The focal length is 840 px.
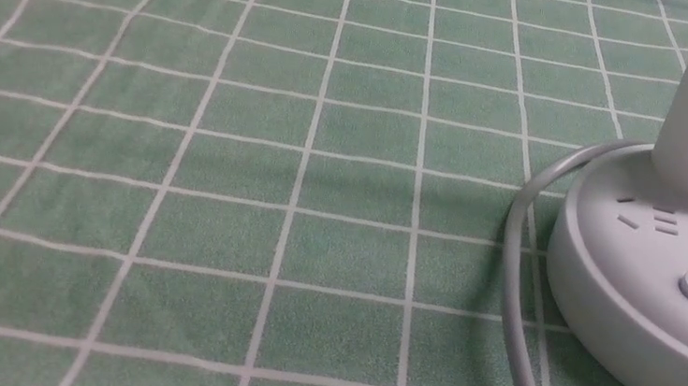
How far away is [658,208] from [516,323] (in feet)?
0.242

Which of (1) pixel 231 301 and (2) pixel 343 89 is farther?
(2) pixel 343 89

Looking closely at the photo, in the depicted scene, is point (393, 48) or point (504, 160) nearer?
point (504, 160)

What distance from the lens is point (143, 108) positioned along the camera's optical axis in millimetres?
385

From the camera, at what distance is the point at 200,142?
0.370 metres

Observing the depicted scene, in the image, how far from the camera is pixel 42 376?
0.269m

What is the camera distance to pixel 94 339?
0.282 m

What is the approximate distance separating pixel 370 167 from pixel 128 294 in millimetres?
119

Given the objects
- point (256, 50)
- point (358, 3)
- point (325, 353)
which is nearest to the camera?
point (325, 353)

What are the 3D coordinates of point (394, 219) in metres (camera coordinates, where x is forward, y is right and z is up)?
(0.342, 0.020, -0.011)

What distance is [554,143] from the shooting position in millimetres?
399

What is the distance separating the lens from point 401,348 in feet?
0.945

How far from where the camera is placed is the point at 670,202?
31.6cm

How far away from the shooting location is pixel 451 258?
32.6 centimetres

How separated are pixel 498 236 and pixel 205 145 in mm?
130

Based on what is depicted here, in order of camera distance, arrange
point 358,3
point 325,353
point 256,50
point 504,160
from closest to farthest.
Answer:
1. point 325,353
2. point 504,160
3. point 256,50
4. point 358,3

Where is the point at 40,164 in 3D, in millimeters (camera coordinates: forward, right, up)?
(348, -118, 11)

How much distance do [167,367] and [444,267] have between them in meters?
0.108

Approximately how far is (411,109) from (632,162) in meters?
0.114

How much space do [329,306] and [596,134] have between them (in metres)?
0.183

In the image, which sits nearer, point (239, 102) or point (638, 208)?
point (638, 208)

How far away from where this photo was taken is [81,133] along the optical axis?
0.367 m

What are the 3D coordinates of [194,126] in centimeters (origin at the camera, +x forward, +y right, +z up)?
(37.9, -6.5, 2.9)
